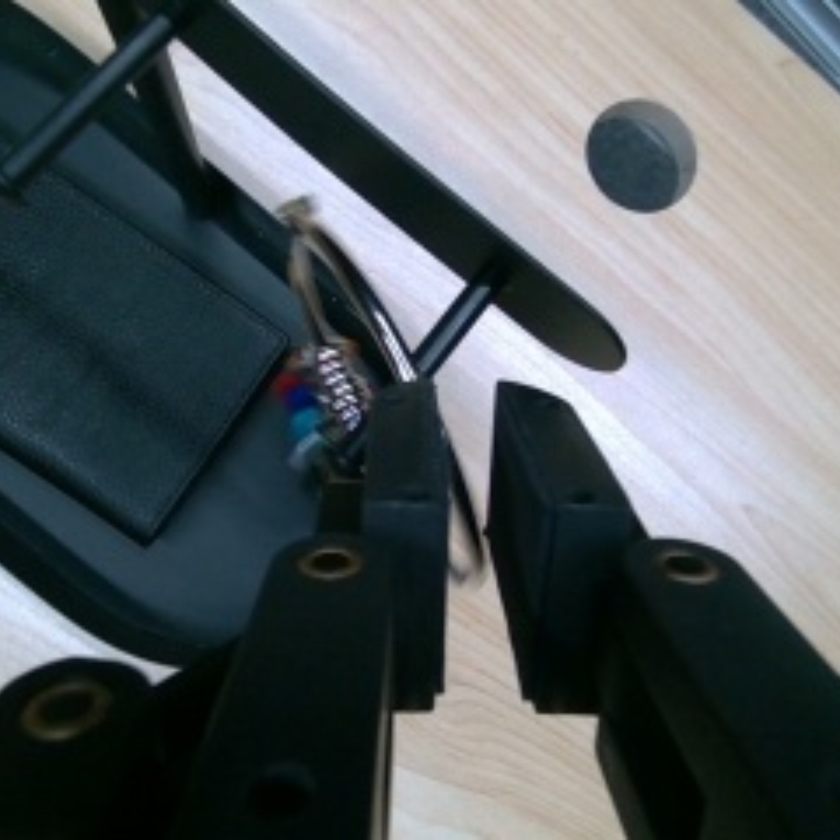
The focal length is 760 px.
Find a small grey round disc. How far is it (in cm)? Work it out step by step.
Location: (642, 148)
Endpoints: (586, 157), (694, 157)
Span in the image = 694 - 586 = 108 px
Physical span ~ 4.9 cm
Depth = focal length * physical span / span in the image = 760 * 4.9 / 108 = 34.5 cm
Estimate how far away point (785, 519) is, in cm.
33.0
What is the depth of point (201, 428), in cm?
28.2
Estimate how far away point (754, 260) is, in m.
0.334
